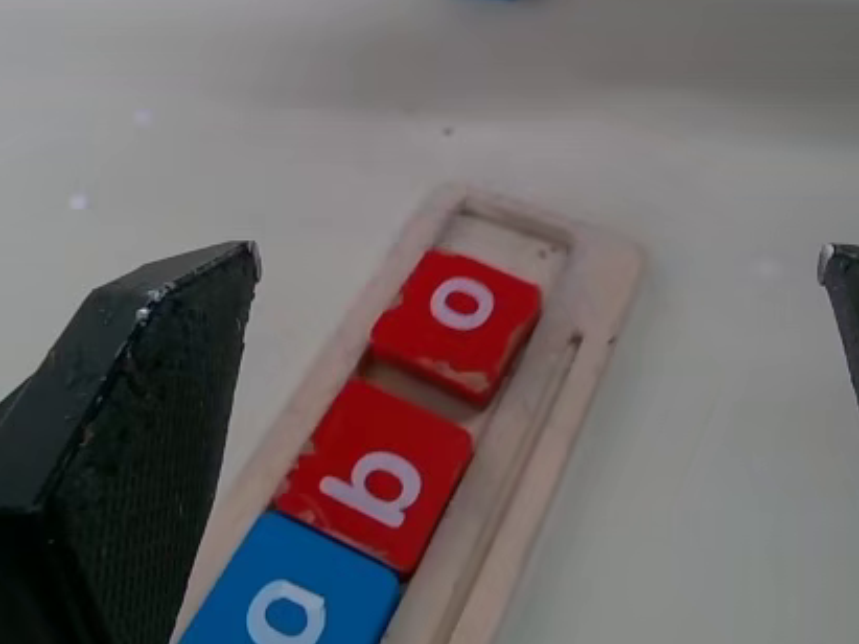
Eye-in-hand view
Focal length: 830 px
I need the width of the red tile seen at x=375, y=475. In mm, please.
To grasp the red tile seen at x=375, y=475, the gripper must open about 30 mm.

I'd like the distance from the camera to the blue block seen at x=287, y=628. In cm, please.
Along the camera's viewing axis, the blue block seen at x=287, y=628 is 14.5 cm out.

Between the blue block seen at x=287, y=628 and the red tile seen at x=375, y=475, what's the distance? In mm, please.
The actual distance between the blue block seen at x=287, y=628 and the red tile seen at x=375, y=475 is close to 32 mm.

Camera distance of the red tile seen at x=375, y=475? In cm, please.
In camera coordinates, the red tile seen at x=375, y=475 has a depth of 16.4 cm.

